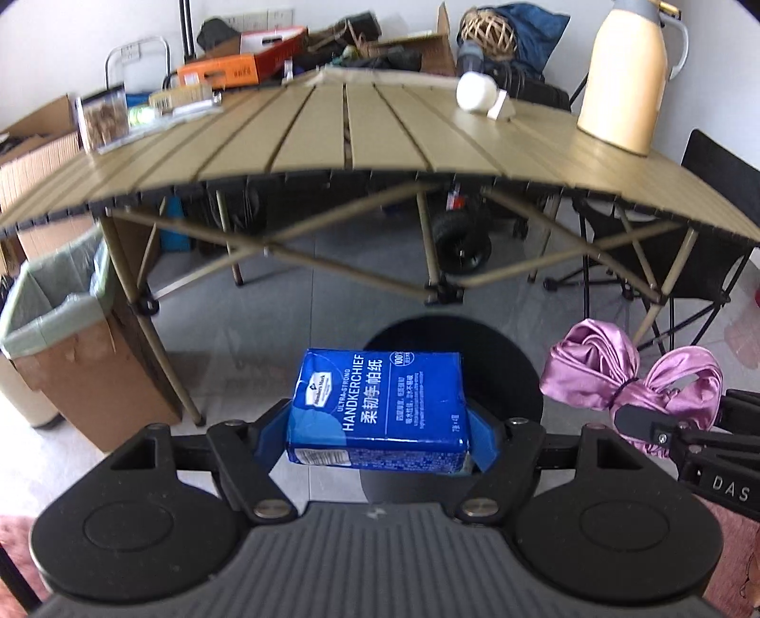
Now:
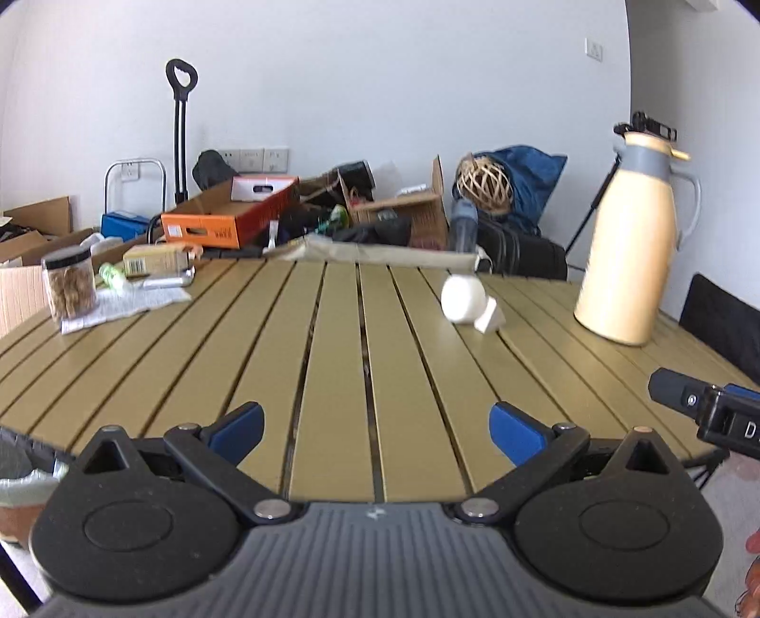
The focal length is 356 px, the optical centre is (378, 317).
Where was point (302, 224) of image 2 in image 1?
[315, 63]
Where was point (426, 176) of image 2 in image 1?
[431, 25]
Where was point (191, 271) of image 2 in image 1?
[218, 97]
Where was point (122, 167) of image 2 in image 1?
[121, 51]
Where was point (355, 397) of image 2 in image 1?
[396, 131]
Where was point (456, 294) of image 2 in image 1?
[470, 87]
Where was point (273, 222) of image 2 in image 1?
[288, 62]
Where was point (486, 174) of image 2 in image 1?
[489, 24]
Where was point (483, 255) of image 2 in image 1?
hidden
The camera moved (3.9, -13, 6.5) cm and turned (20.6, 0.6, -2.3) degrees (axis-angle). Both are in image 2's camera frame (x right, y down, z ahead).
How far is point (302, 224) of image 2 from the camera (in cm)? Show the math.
Match in image 1: (315, 63)
Lens distortion: too large to triangulate
Estimated depth ≈ 80.3 cm
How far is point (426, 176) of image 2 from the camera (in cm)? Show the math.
Match in image 1: (431, 25)
Lens distortion: too large to triangulate
Estimated depth ≈ 117.9 cm
